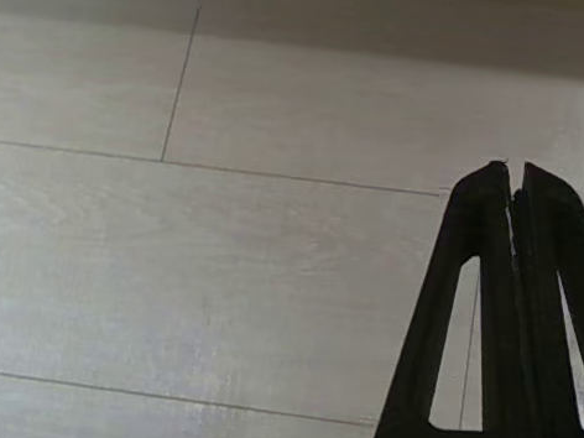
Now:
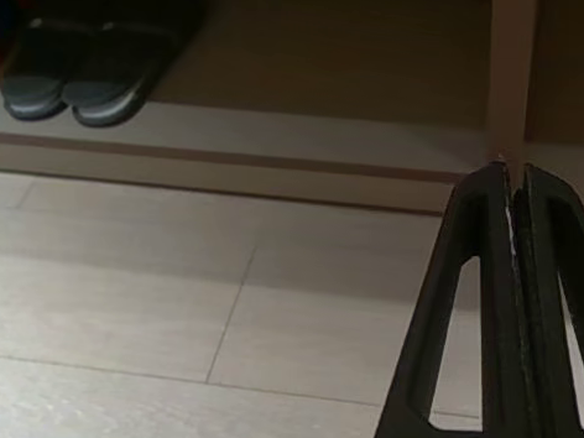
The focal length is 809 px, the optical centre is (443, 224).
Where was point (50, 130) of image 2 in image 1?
out of view
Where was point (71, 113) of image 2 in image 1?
out of view
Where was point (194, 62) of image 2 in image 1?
out of view
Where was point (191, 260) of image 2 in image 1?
[126, 3]
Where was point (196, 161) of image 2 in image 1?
out of view
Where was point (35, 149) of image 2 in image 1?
out of view
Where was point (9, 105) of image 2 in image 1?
out of view
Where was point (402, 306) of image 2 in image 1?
[389, 61]
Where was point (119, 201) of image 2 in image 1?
out of view
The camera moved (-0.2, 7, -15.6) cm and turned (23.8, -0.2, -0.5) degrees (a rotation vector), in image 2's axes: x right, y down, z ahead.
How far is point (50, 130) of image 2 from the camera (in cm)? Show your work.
Same point in image 1: out of view, so can't triangulate
Depth ≈ 95.8 cm
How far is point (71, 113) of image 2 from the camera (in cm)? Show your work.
Same point in image 1: out of view, so can't triangulate
Depth ≈ 96.8 cm
